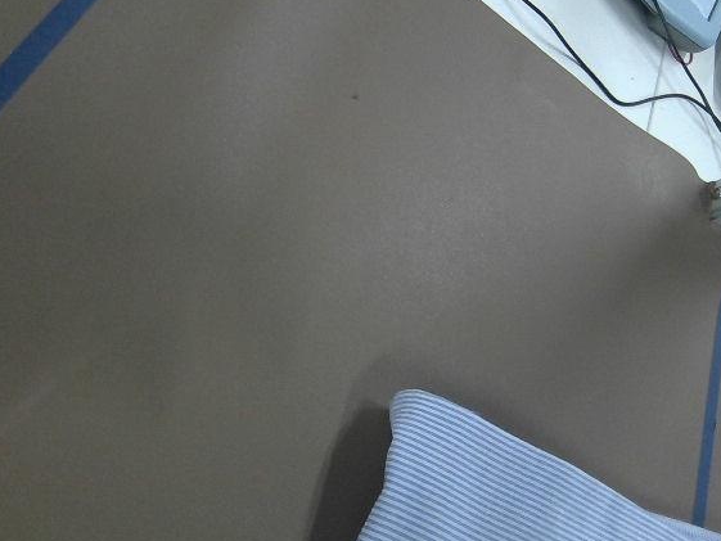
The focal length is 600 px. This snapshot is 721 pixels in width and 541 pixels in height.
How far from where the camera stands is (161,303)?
22.8 centimetres

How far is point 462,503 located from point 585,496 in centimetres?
7.3

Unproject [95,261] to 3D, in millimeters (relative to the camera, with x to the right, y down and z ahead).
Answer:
(-98, -3, 221)

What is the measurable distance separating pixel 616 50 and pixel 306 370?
0.513m

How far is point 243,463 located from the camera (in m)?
0.227

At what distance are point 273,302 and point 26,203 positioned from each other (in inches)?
3.86

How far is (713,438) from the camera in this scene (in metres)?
0.351

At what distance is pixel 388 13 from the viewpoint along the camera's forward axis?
32.0cm

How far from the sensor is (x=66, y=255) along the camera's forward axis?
0.217 metres

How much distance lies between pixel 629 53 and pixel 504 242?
0.402 metres

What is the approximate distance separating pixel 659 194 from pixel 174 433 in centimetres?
33.0

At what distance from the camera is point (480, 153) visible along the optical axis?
32.4 cm

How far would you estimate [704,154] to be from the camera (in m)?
0.615

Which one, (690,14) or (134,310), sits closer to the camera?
(134,310)

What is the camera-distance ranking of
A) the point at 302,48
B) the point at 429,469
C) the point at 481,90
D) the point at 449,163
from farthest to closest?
1. the point at 481,90
2. the point at 449,163
3. the point at 302,48
4. the point at 429,469

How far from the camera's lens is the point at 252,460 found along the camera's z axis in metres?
0.229

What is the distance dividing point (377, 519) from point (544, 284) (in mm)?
153

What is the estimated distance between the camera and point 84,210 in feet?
0.735

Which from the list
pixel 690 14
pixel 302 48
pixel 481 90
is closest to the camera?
pixel 302 48

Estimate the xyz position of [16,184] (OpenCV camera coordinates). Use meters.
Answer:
(-0.124, -0.031, 0.215)

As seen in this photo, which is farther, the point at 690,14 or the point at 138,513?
the point at 690,14

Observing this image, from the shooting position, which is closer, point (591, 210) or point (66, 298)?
point (66, 298)

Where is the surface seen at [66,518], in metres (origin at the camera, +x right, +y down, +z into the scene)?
(-0.097, 0.082, 0.197)
